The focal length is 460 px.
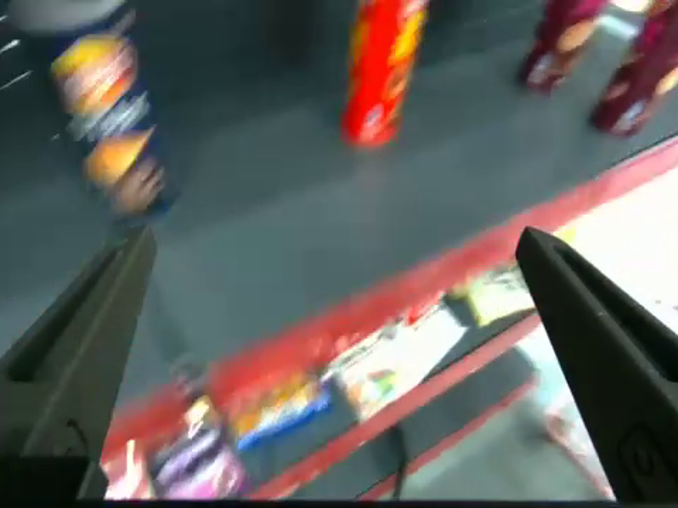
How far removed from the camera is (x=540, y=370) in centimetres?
141.0

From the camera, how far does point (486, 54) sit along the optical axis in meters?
0.754

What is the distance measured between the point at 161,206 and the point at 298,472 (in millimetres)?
481

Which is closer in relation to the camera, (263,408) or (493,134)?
(493,134)

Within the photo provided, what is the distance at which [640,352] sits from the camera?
3.77 inches

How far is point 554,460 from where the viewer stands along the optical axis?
4.186 ft

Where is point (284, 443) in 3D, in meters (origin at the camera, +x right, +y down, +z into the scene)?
(-0.086, 0.299, 0.720)

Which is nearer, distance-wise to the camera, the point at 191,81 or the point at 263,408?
the point at 191,81

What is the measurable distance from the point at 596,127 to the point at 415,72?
24.9 cm

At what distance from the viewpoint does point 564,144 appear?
0.592 metres

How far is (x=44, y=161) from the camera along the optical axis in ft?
1.561

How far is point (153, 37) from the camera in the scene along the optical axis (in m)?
0.473

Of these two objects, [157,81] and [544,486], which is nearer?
[157,81]

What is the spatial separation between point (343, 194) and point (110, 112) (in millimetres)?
241

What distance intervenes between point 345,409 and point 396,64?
0.535 m

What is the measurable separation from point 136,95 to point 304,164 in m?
0.211

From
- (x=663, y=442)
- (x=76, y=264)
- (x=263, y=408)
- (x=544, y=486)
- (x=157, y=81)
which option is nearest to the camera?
(x=663, y=442)

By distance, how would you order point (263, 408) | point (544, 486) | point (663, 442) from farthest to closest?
point (544, 486) > point (263, 408) > point (663, 442)

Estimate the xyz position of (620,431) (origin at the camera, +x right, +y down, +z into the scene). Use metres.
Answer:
(0.053, 0.033, 0.091)

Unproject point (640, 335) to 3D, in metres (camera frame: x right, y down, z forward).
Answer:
(0.060, 0.016, 0.097)

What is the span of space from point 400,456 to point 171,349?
925mm

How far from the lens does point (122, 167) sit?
1.313 feet

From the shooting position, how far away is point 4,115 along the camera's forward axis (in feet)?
1.436
